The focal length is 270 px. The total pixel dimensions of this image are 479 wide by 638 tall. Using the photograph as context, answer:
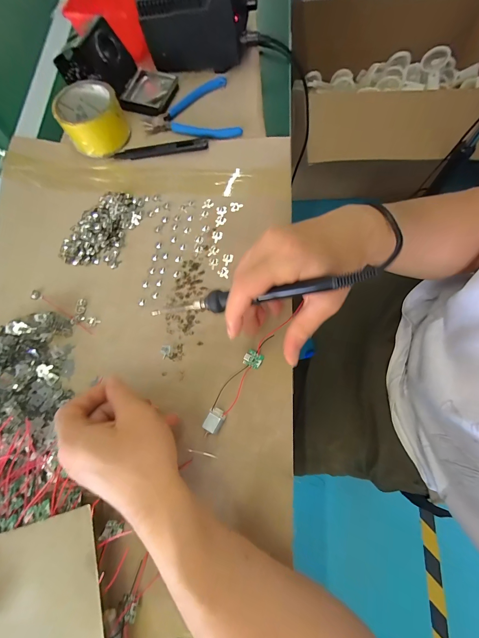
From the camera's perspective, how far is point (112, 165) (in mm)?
408

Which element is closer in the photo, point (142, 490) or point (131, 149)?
point (142, 490)

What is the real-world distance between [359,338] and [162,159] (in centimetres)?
40.1

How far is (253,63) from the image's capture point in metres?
0.456

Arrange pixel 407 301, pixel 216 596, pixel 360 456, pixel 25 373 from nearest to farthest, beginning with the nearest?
1. pixel 216 596
2. pixel 25 373
3. pixel 360 456
4. pixel 407 301

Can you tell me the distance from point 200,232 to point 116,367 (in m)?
0.199

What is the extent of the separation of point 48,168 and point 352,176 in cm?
105.9

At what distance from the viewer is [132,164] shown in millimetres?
407

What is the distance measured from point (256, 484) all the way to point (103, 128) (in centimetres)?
49.3

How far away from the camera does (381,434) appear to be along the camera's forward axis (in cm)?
38.5

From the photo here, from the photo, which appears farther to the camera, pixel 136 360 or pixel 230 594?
pixel 136 360

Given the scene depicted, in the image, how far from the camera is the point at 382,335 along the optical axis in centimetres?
41.2

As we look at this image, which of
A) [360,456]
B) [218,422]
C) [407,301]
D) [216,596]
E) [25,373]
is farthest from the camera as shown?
[407,301]

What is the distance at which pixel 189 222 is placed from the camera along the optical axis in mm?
366

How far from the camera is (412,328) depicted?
1.346ft

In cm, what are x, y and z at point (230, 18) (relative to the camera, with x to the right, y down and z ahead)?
(-1.2, -41.4, 39.4)

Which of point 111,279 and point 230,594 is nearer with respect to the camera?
point 230,594

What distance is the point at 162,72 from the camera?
0.451 m

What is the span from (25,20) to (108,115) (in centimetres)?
103.6

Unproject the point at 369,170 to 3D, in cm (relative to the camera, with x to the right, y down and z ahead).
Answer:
(51.1, -57.4, 106.2)

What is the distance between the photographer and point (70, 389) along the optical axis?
310 millimetres

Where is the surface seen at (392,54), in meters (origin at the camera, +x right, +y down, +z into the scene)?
(0.621, -1.062, 1.121)

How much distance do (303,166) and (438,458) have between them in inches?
42.16
